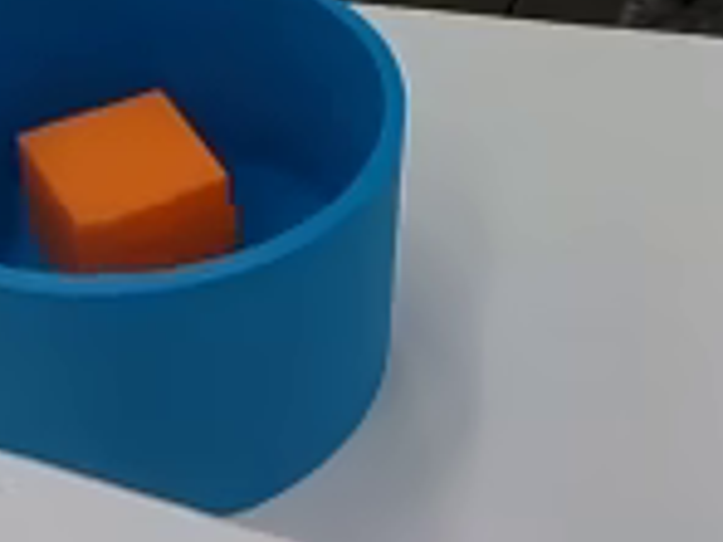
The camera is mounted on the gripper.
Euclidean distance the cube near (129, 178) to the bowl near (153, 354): 3.3 inches
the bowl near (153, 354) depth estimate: 15.7 inches
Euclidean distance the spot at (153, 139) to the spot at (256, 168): 2.7 inches
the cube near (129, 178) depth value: 18.2 inches
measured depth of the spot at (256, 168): 21.2 inches
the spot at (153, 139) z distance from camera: 18.8 inches
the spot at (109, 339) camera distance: 15.4 inches
